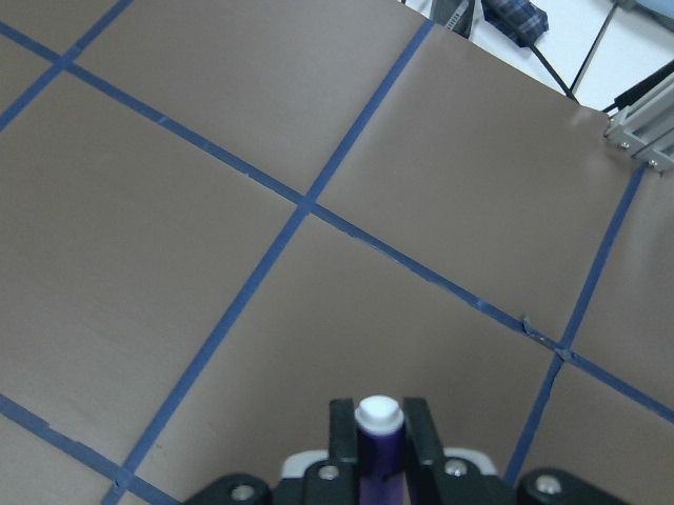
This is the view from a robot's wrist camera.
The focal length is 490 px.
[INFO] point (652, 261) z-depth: 439 mm
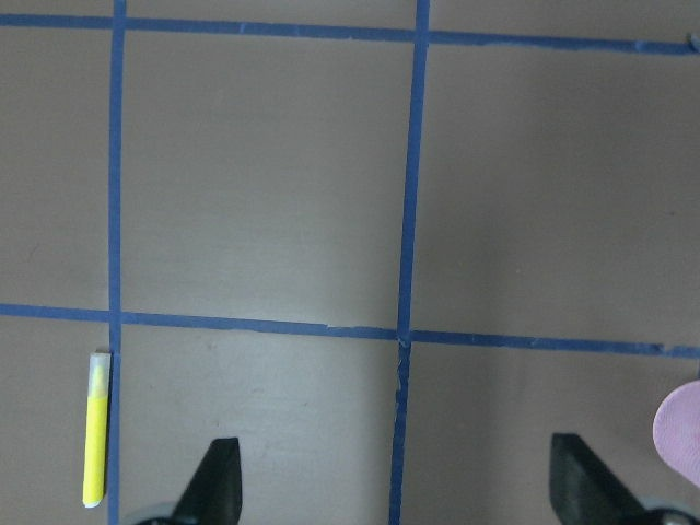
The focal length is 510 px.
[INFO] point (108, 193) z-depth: 418 mm
